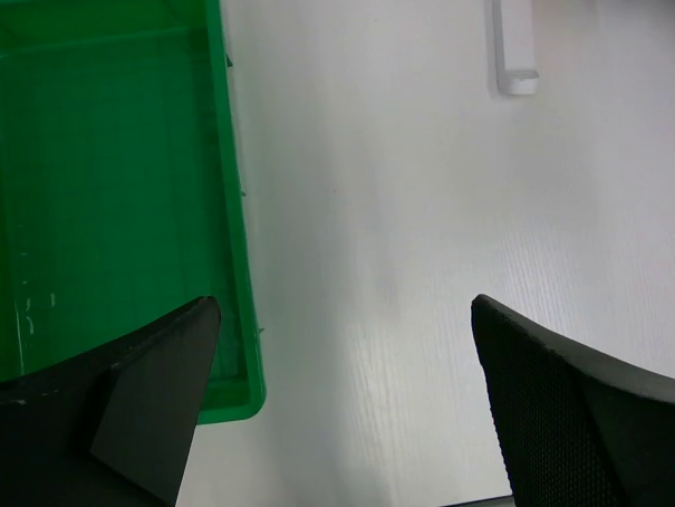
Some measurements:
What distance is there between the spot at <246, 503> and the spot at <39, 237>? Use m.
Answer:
0.313 m
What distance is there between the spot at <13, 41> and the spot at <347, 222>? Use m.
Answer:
0.346 m
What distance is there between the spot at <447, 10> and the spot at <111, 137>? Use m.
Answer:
0.347 m
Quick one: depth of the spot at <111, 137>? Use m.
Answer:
0.411 m
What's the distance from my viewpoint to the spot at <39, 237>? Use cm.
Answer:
40.6 cm
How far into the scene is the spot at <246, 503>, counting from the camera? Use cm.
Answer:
39.6 cm
